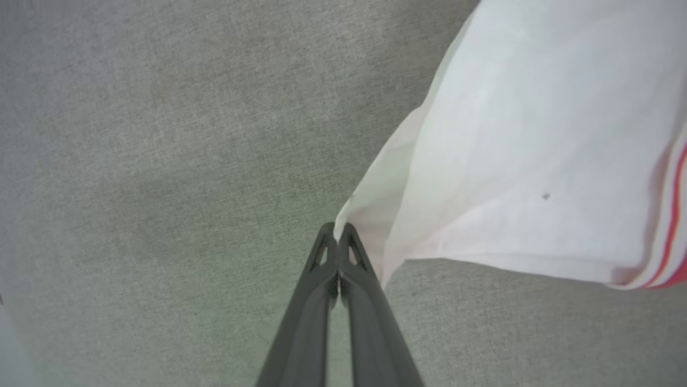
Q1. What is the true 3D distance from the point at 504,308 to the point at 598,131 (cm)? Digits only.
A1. 9.6

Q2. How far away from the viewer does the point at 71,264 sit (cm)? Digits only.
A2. 15.4

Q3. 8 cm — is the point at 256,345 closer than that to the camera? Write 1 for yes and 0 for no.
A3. 0

